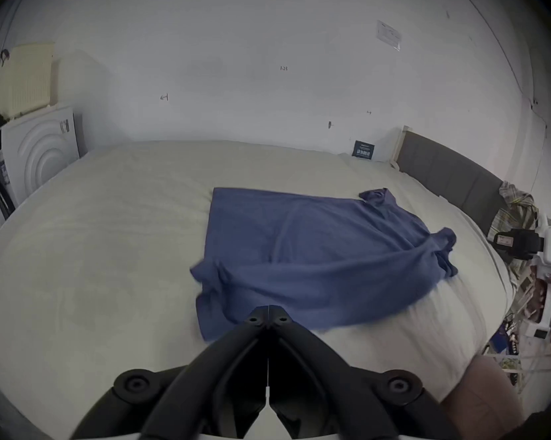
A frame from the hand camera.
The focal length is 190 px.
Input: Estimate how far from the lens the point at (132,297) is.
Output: About 19.6cm.
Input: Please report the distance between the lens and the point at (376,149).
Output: 120.8cm from the camera.
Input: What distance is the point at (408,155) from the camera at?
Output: Approximately 105.9cm.
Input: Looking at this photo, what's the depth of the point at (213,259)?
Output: I'd say 28.0cm.
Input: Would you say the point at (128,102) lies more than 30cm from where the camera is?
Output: Yes
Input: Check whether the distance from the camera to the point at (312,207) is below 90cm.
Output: Yes
